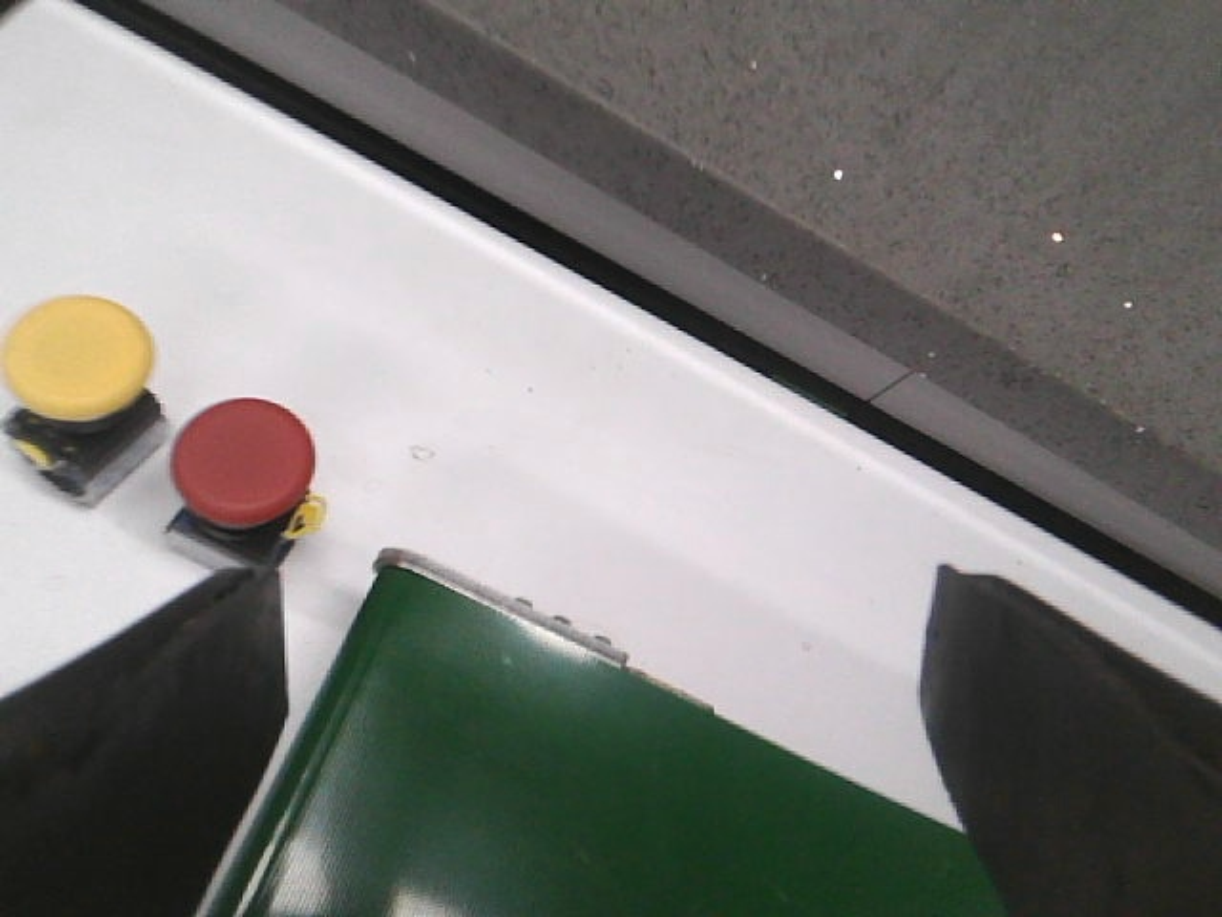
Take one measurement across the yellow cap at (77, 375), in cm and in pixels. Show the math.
Physical size ≈ 3.6 cm
Endpoints: (77, 297), (77, 421)
Size in the image = 421 - 297 = 124 px
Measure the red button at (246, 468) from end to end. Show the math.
Physical size ≈ 3.7 cm
Endpoints: (215, 405), (271, 518)
Size in the image = √((271 - 215)² + (518 - 405)²) = 126 px
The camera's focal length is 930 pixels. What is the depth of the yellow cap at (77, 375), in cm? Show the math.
Depth = focal length · physical size / size in the image = 930 · 3.6 / 124 = 27.0 cm
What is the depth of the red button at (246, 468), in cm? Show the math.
Depth = focal length · physical size / size in the image = 930 · 3.7 / 126 = 27.3 cm
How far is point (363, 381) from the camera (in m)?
0.367
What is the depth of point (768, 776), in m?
0.291
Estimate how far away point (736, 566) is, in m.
0.396
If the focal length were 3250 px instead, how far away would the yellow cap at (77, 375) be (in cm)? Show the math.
Depth = focal length · physical size / size in the image = 3250 · 3.6 / 124 = 94.4 cm
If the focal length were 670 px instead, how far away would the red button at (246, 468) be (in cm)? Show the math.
Depth = focal length · physical size / size in the image = 670 · 3.7 / 126 = 19.7 cm
